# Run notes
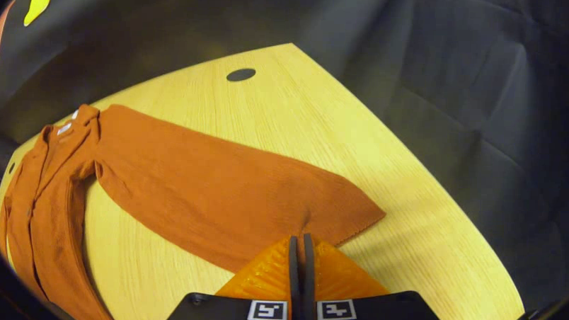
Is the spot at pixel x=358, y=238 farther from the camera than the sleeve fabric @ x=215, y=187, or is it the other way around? the sleeve fabric @ x=215, y=187
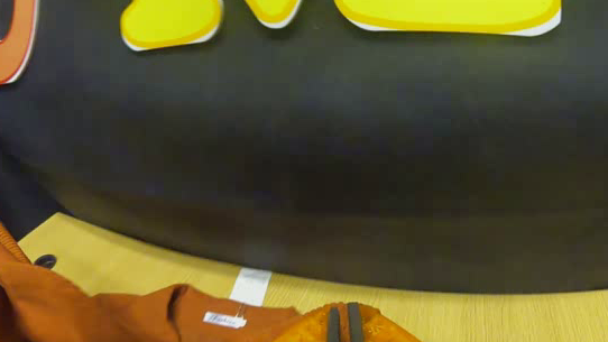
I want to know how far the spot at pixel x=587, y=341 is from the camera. 283mm
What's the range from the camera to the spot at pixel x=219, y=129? 306mm
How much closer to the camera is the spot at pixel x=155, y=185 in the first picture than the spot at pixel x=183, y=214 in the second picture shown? 209mm
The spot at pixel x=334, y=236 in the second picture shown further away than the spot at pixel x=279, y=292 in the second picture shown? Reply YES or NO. NO
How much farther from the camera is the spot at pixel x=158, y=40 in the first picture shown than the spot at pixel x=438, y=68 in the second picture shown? 159mm
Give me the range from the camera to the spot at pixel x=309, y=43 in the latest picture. 238mm
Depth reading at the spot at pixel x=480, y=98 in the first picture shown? 353mm
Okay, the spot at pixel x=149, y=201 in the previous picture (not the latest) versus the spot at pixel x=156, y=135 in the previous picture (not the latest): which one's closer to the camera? the spot at pixel x=149, y=201 in the previous picture (not the latest)
